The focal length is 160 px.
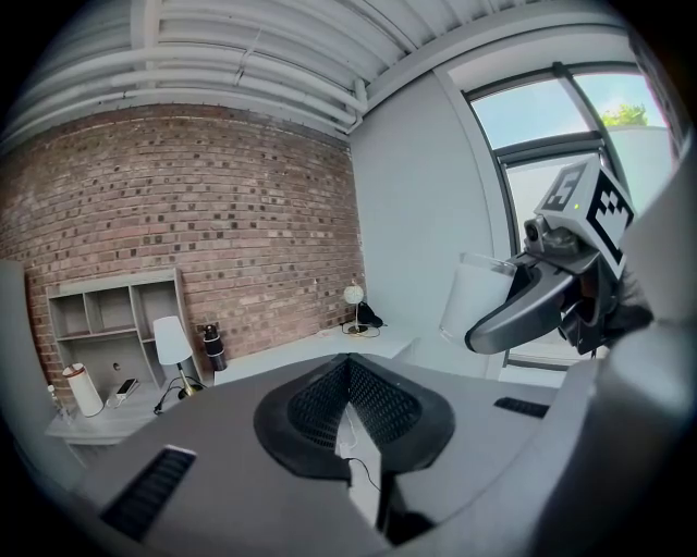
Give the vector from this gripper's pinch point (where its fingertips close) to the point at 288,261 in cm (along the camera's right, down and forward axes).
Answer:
(-40.8, -15.6, 96.0)

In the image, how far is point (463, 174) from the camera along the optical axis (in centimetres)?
77.7

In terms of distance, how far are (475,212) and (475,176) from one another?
0.721 feet

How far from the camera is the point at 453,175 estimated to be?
2.705 feet

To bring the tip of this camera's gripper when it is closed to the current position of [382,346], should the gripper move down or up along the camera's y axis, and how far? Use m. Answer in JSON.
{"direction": "down", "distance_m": 0.365}

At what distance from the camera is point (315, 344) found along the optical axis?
1022mm

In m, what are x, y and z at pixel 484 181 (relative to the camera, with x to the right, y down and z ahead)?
(0.770, -0.541, 0.689)

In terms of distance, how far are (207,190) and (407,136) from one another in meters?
1.434

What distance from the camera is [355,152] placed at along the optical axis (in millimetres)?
1409

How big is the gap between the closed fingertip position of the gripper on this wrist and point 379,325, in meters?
1.174

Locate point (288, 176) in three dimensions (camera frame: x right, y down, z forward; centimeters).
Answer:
(-43.2, -73.0, 105.2)

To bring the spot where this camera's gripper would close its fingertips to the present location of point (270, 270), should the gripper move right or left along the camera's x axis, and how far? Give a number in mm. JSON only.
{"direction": "left", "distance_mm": 499}

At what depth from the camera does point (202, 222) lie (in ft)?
2.371

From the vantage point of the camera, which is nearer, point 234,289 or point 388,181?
point 234,289

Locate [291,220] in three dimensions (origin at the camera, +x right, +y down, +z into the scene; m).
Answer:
(-0.390, -0.395, 1.079)

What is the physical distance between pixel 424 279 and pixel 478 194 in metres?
0.640

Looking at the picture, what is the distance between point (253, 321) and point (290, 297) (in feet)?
0.936

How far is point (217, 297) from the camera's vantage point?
0.786 meters

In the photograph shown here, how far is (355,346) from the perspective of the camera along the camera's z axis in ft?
3.158

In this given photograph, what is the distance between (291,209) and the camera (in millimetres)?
1077

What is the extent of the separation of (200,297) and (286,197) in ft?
2.765

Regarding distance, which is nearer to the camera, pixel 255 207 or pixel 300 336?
pixel 255 207

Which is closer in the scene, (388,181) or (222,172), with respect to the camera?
(222,172)

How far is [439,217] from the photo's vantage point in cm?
94.5

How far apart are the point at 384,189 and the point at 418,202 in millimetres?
336
